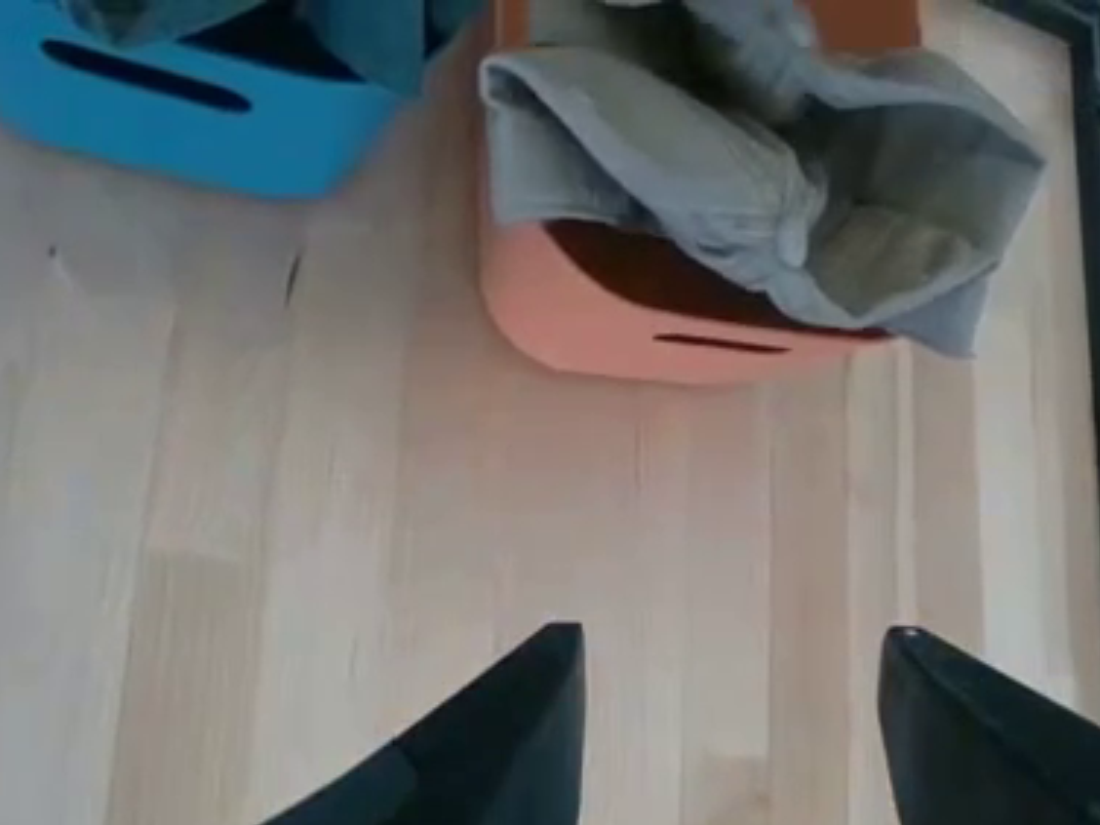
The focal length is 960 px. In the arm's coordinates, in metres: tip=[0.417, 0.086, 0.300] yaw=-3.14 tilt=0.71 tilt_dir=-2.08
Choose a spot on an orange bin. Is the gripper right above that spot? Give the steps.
Orange bin: pixel (609, 308)
Spot straight below the gripper: (371, 739)
Offset right in the image ≈ 0.060 m
Offset up in the image ≈ 0.154 m
Image right, in the arm's axes = (cos(yaw), sin(yaw)) = (cos(-3.14), sin(-3.14)) = (-1.000, -0.002)
Image up, in the arm's axes = (-sin(yaw), cos(yaw)) = (0.002, -1.000)
Move = offset right × image right + offset up × image up = 0.060 × (-1.000, -0.002) + 0.154 × (0.002, -1.000) = (-0.060, -0.154) m
New position = tip + move = (0.417, 0.086) + (-0.060, -0.154) = (0.357, -0.068) m
Distance to move = √((-0.060)² + (-0.154)²) = 0.165 m
Lined up (within 0.02 m)? 0.165 ≥ 0.02, so no
